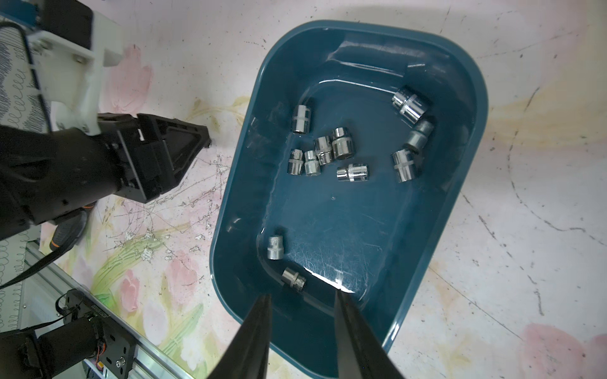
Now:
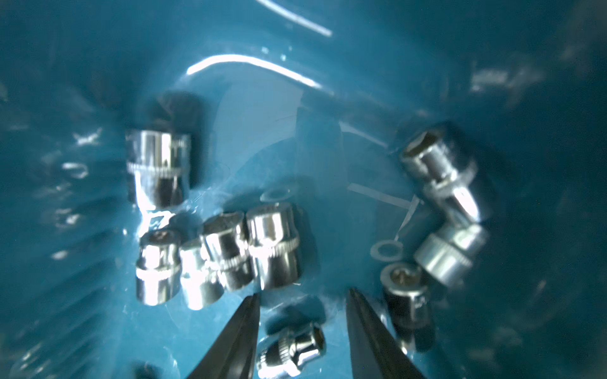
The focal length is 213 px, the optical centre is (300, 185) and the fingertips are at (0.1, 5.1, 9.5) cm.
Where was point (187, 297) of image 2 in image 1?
[309, 169]
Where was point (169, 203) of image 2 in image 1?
[305, 132]
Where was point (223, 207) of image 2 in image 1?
[322, 134]
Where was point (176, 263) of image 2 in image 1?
[304, 157]
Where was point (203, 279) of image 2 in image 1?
[316, 159]
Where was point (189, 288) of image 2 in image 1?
[310, 163]
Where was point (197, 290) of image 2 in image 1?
[313, 163]
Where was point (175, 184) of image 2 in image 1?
[307, 124]
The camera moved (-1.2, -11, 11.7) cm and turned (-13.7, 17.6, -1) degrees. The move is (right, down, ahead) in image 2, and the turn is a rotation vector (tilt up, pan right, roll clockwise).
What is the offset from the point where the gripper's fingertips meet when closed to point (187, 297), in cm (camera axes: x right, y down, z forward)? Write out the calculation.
Match in image 1: (309, 169)
Lens distortion: small
Without the rotation = (309, 169) rotated by (13.7, -17.6, 1) degrees = (241, 113)
Disparity in y = 113 - 297 = -184 px
Pixels from centre = 113 - 185 = -72 px
Depth = (focal length * move down - pixels from centre * move ahead) / disparity = (213 * (-11) - (-72) * 11.7) / (-184) = (-2343 - (-842.4)) / (-184) = -1500.6 / (-184) = 8.2 cm
Right of the camera ≈ -4.3 cm
Down from the camera ≈ 4.0 cm
Offset = (right, down, depth) - fingertips = (-4.3, 4.0, 8.2) - (0.1, 5.1, 9.5) = (-4.4, -1.1, -1.3) cm
Between the fingers? maybe
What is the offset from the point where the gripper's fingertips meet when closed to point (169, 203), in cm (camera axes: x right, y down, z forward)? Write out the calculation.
Match in image 1: (305, 132)
Lens distortion: small, but non-square pixels can throw off triangulation
Depth ≈ 7.7 cm
Right of the camera = (x - centre x) * depth / focal length = (169 - 300) * 7.7 / 213 = -4.7 cm
Down from the camera = (y - centre y) * depth / focal length = (203 - 185) * 7.7 / 213 = 0.7 cm
Offset = (right, down, depth) - fingertips = (-4.7, 0.7, 7.7) - (0.1, 5.1, 9.5) = (-4.8, -4.4, -1.8) cm
Between the fingers? no
